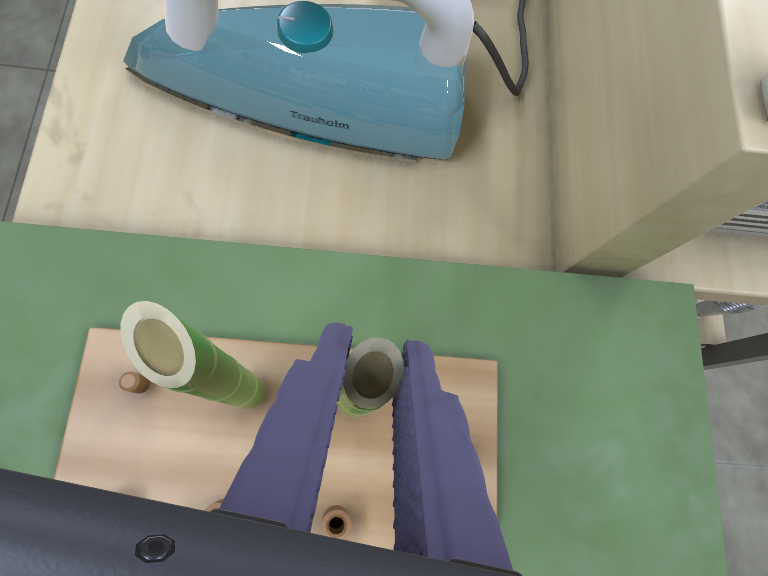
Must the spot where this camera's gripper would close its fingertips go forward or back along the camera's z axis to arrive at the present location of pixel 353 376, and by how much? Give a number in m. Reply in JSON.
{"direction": "back", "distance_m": 0.021}

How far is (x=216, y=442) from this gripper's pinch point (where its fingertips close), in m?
0.171

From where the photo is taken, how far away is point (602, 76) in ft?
1.211

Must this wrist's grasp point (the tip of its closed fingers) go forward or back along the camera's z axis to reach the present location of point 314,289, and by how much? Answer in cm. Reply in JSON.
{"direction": "forward", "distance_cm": 16.0}

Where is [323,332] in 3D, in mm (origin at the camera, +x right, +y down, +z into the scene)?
(-23, 17, 190)

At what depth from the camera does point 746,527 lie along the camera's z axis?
4.000ft

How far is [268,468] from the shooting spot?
102mm

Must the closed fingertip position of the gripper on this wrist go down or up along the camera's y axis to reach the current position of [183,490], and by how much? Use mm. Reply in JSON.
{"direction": "down", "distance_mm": 97}

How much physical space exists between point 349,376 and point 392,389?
0.058 ft

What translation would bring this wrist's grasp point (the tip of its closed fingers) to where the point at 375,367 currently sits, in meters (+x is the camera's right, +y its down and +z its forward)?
(0.001, -0.001, -0.025)

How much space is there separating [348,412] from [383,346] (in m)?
0.101

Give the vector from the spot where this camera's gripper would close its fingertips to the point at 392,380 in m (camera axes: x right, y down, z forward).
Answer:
(0.008, 0.005, -0.021)

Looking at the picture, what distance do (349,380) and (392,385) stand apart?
0.64 inches

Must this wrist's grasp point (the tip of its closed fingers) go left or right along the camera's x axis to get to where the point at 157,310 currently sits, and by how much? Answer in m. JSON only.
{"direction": "left", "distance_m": 0.062}

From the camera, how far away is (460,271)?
381mm

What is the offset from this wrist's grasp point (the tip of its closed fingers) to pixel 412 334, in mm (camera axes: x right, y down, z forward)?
(25, 4, 158)

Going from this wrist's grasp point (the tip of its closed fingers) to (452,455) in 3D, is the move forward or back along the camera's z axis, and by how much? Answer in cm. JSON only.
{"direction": "back", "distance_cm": 8.3}

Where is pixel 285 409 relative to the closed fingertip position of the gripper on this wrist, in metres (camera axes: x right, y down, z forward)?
(-0.020, 0.001, -0.080)

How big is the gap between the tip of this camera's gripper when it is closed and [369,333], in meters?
0.155

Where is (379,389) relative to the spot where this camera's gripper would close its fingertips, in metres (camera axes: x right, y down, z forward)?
(0.003, 0.009, -0.016)
